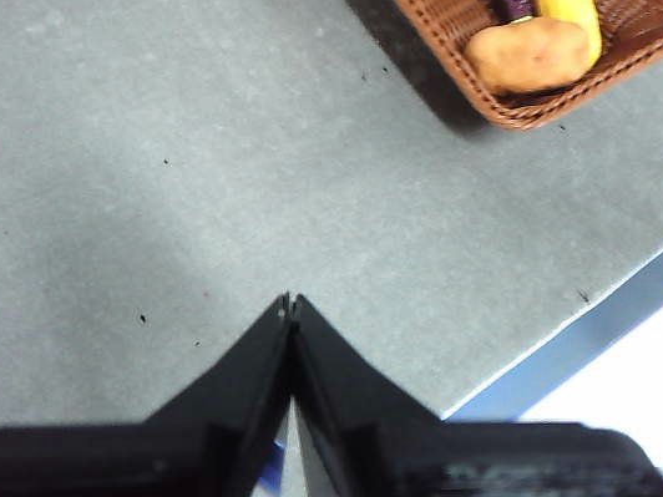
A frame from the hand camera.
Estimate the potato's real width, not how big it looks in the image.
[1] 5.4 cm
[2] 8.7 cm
[1] 5.4 cm
